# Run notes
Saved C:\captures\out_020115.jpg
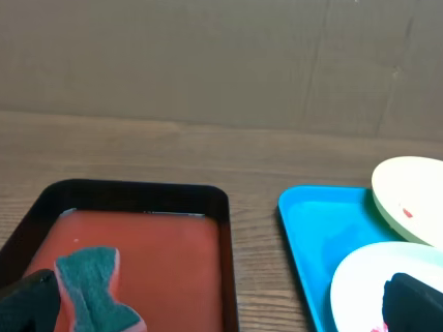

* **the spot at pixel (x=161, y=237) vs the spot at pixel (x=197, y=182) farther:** The spot at pixel (x=197, y=182).
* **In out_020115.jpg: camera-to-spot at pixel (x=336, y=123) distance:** 0.627m.
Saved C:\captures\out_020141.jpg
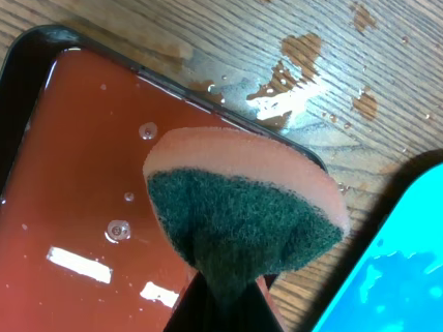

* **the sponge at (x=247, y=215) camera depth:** 0.075m.
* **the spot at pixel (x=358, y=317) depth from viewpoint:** 0.268m.
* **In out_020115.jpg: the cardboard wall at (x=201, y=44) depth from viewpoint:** 0.558m.
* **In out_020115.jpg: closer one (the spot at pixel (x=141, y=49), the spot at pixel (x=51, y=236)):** The spot at pixel (x=51, y=236).
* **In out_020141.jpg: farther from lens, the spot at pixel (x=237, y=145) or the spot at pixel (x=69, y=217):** The spot at pixel (x=69, y=217).
